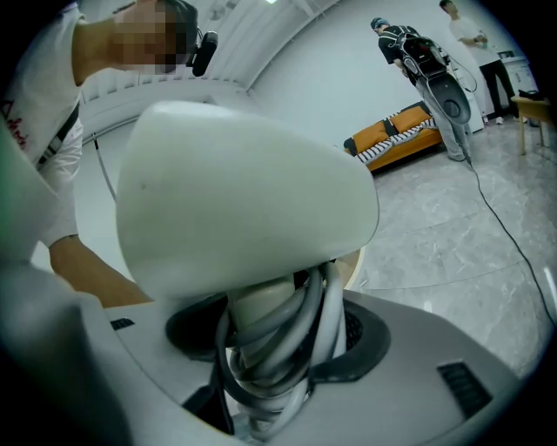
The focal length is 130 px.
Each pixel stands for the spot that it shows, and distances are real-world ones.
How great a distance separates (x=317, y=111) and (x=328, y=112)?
0.207 m

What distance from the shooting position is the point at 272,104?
85.55 inches

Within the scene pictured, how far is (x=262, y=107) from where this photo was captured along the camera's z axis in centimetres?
230.3

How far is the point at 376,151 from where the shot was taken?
130.4 cm

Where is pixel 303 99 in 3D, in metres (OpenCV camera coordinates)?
(0.485, -2.158, 1.873)

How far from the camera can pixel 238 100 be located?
1.919 meters

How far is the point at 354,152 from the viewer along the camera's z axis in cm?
180.4

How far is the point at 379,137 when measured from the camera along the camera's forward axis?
4.494ft

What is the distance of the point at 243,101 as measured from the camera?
6.574ft

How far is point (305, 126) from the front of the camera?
2.171 m

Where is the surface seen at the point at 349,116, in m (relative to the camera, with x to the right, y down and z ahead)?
(1.194, -1.681, 1.665)

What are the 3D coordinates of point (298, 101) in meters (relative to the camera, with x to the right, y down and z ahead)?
(0.413, -2.161, 1.927)

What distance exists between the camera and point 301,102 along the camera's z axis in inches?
75.36
